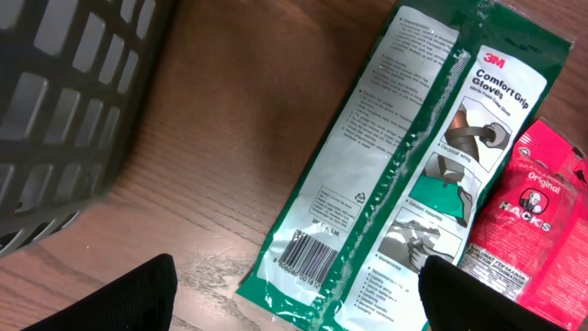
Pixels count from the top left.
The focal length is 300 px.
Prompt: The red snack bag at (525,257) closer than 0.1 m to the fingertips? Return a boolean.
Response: false

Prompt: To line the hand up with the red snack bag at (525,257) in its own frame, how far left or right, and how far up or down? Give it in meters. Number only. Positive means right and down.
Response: [0.164, 0.079]

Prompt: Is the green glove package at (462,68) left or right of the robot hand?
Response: right

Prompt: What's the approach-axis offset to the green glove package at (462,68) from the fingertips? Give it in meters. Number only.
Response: 0.166

